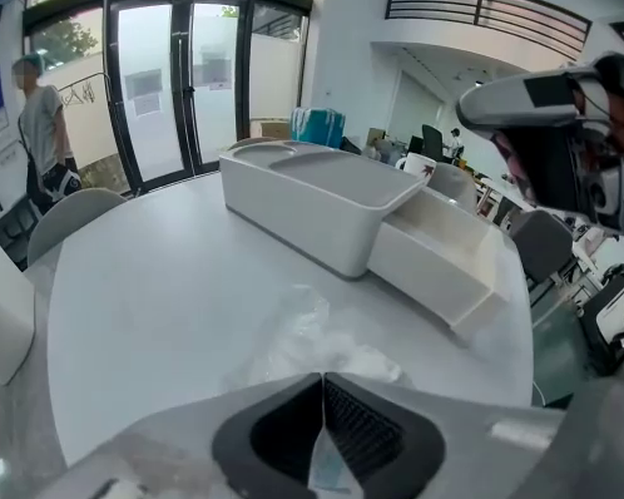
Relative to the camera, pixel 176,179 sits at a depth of 219.3 centimeters.
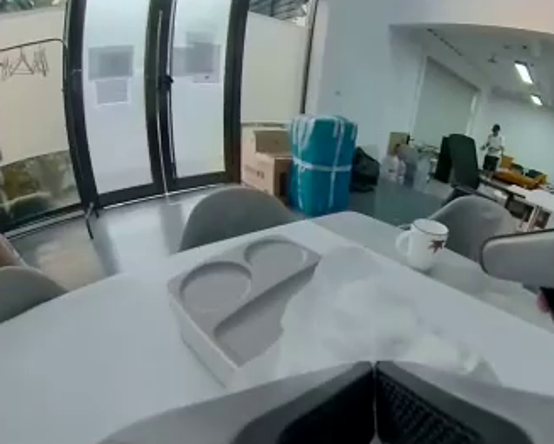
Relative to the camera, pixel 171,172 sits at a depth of 273.3 centimeters.
